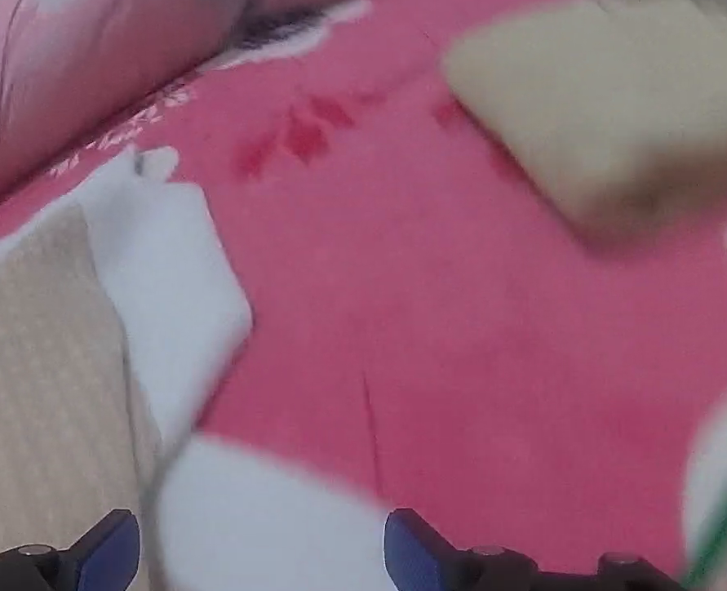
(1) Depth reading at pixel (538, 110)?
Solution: roughly 33.2 centimetres
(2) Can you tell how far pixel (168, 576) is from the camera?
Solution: roughly 22.1 centimetres
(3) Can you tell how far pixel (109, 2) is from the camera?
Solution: roughly 55.6 centimetres
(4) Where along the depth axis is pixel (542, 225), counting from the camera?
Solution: roughly 32.2 centimetres
